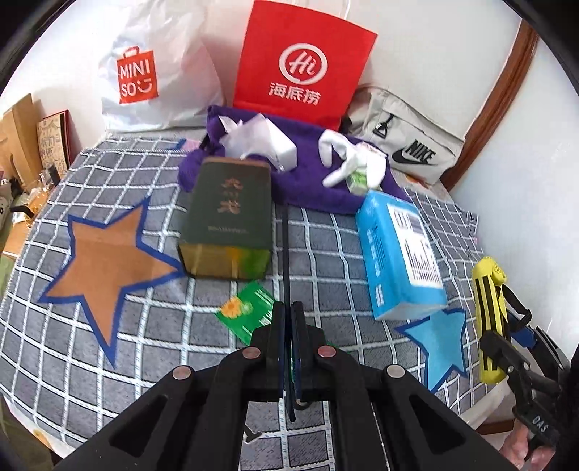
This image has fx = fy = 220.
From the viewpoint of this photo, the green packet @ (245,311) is 0.201m away.
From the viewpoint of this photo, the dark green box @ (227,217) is 0.181m away.
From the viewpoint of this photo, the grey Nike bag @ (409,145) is 0.408m away.
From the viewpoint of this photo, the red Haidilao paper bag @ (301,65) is 0.295m away.
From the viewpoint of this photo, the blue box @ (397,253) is 0.220m away.
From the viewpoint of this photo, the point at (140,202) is 0.236m away.
